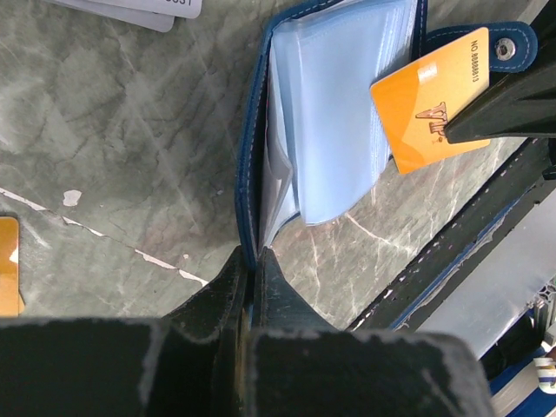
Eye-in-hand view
If I poke the left side of the white card seen at <159, 22>, as seen in the image, does it move closer to the wallet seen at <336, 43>?

yes

Answer false or true: in the wrist camera view, the gripper is to the left of the orange-gold credit card seen at <420, 95>.

true

If a tool sweeps the wallet rightward in the camera image, does the wallet get closer to the orange-gold credit card seen at <420, 95>?

yes

